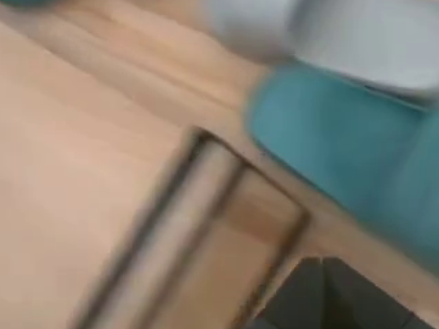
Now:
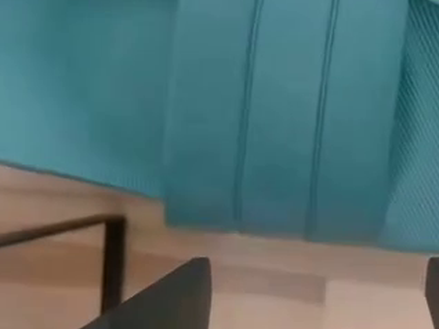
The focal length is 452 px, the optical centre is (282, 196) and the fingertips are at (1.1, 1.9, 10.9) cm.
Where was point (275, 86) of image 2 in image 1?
out of view
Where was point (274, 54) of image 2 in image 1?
out of view
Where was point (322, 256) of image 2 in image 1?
[421, 288]
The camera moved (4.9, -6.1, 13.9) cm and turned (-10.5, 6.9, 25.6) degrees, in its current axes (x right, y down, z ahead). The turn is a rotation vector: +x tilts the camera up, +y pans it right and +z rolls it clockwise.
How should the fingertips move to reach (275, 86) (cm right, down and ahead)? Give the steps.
Same point in image 1: out of view, so can't triangulate
Depth by eye ≈ 14.2 cm
Right of the camera = (x - centre x) · depth / focal length = (275 - 282) · 14.2 / 452 = -0.2 cm
Down from the camera = (y - centre y) · depth / focal length = (86 - 196) · 14.2 / 452 = -3.5 cm
Offset = (right, down, depth) - fingertips = (-0.2, -3.5, 14.2) - (1.1, 1.9, 10.9) = (-1.3, -5.4, 3.3) cm
Is that point where the fingertips would close? no
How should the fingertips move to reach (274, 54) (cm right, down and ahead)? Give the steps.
Same point in image 1: out of view, so can't triangulate
Depth by eye ≈ 14.2 cm
Right of the camera = (x - centre x) · depth / focal length = (274 - 282) · 14.2 / 452 = -0.3 cm
Down from the camera = (y - centre y) · depth / focal length = (54 - 196) · 14.2 / 452 = -4.5 cm
Offset = (right, down, depth) - fingertips = (-0.3, -4.5, 14.2) - (1.1, 1.9, 10.9) = (-1.4, -6.4, 3.3) cm
Is that point where the fingertips would close? no
